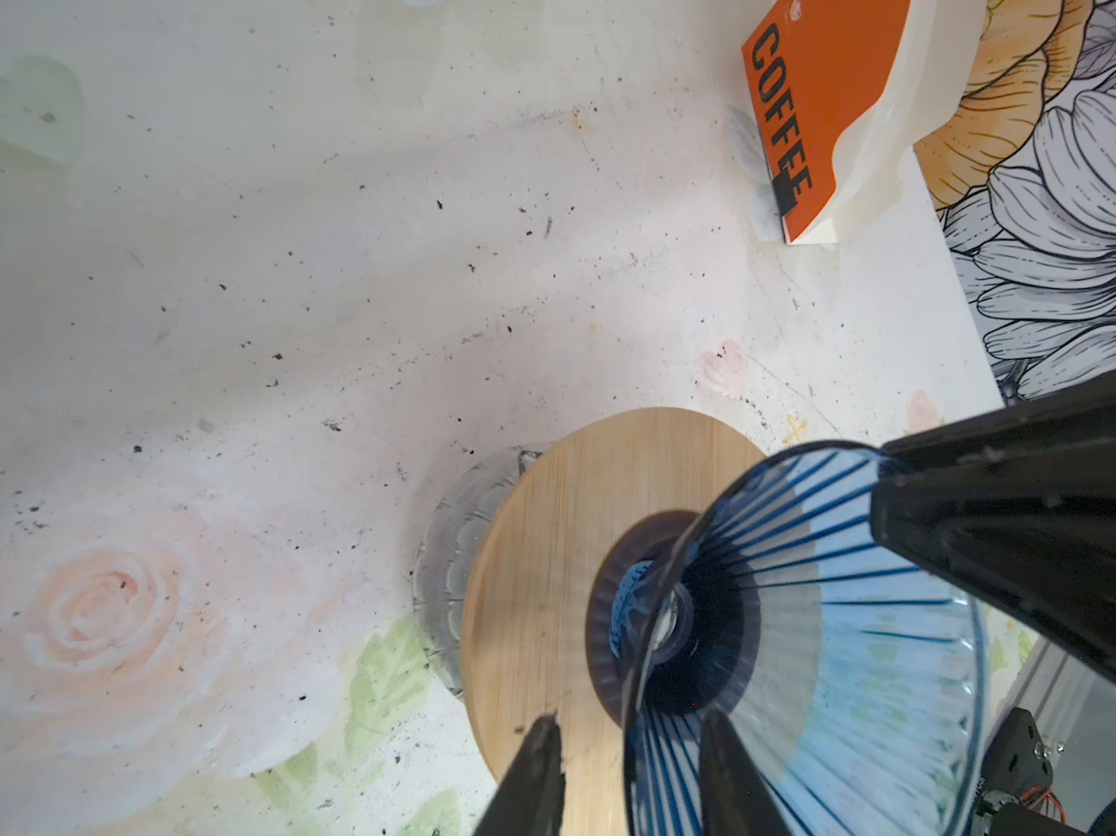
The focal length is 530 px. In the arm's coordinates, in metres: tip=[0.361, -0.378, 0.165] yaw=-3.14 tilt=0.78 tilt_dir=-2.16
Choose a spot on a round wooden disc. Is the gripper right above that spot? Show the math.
Round wooden disc: pixel (536, 581)
Spot straight below the gripper: (629, 751)
Error right in the picture ≈ -0.004 m
Error up in the picture ≈ 0.025 m
Picture right, in the arm's axes = (cos(yaw), sin(yaw)) = (cos(-3.14), sin(-3.14)) = (-1.000, -0.002)
Picture up, in the arm's axes = (-sin(yaw), cos(yaw)) = (0.002, -1.000)
Move = error right × picture right + error up × picture up = -0.004 × (-1.000, -0.002) + 0.025 × (0.002, -1.000) = (0.004, -0.025) m
Goal = tip + move = (0.361, -0.378) + (0.004, -0.025) = (0.365, -0.403) m
Distance to move = √(0.004² + (-0.025)²) = 0.025 m
Lined up (within 0.02 m)? 0.025 ≥ 0.02, so no
